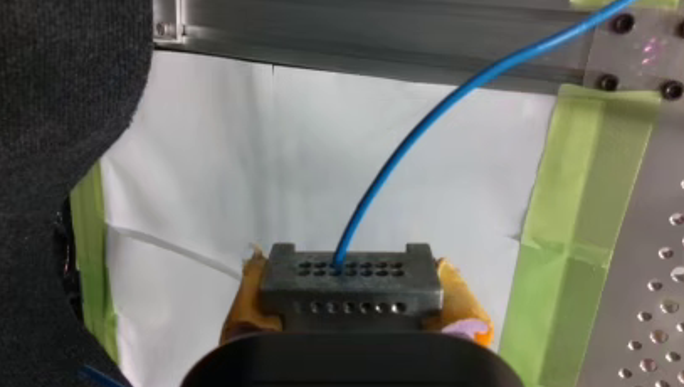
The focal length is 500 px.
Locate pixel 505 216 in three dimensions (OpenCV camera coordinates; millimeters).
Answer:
(101, 14, 315)

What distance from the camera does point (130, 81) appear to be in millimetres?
384

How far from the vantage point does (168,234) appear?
0.465 metres

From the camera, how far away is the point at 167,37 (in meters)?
0.395

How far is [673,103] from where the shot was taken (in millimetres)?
262

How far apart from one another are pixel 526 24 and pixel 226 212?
0.267 metres

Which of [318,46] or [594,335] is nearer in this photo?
[594,335]

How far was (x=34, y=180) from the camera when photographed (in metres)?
0.383

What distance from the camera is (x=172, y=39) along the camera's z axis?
394 millimetres

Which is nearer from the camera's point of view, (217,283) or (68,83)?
(68,83)

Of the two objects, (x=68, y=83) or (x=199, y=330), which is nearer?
(x=68, y=83)

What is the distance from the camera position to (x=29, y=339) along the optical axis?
47.7 cm

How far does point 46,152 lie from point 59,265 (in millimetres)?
220

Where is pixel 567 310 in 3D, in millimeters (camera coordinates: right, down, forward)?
(139, 72, 311)

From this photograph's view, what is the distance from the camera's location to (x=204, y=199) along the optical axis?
0.432 metres

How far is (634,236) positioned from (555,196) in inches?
1.85

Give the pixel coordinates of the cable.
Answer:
[420, 128]

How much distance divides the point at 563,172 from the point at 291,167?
187 mm
